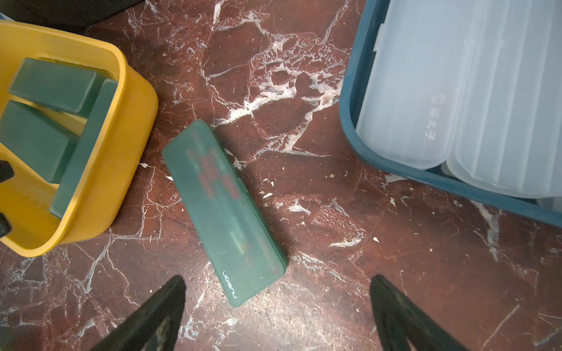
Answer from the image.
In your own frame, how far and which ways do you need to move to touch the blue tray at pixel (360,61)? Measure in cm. right: 6.9 centimetres; up: 9.2 centimetres; forward: 12.4 centimetres
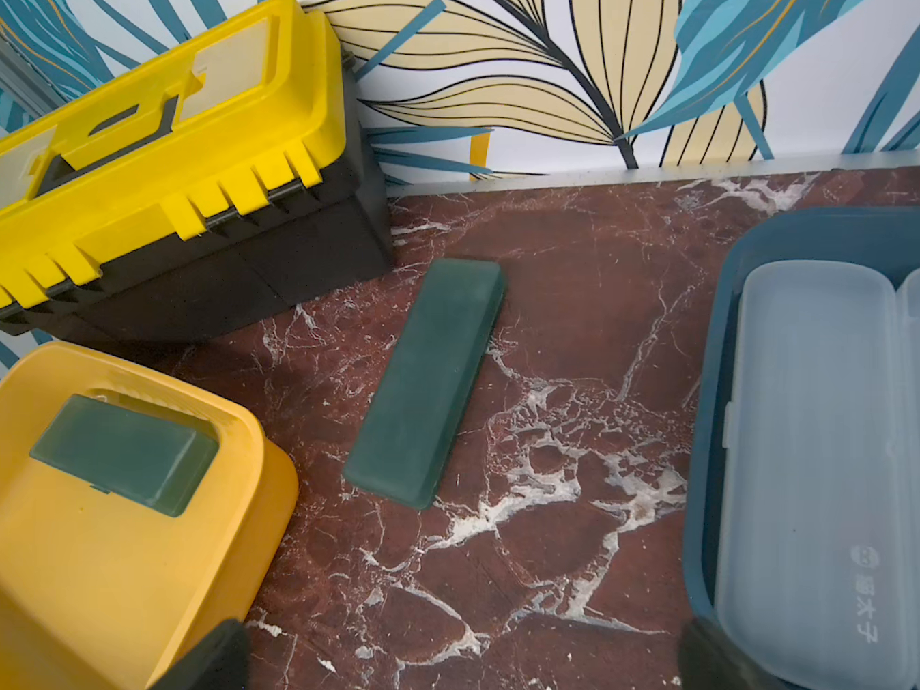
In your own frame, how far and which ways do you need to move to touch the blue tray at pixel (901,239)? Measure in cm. right: 24.7 centimetres; up: 3.8 centimetres; forward: 20.4 centimetres
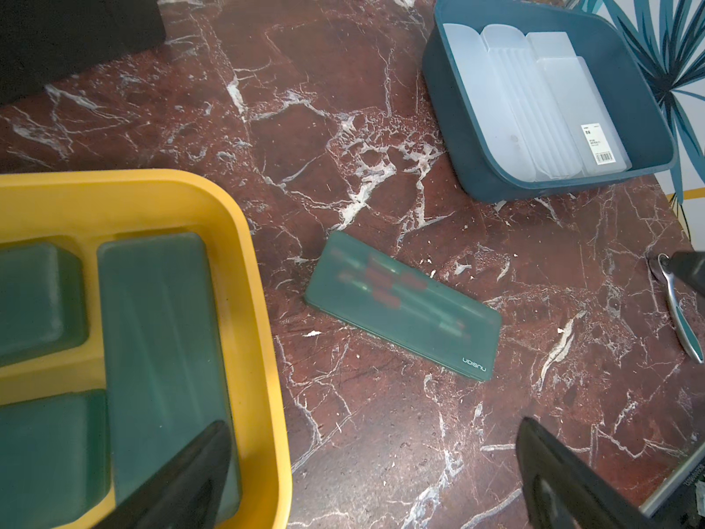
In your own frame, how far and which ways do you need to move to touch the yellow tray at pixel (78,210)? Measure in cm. left: 20.2 centimetres; up: 2.6 centimetres; forward: 13.4 centimetres
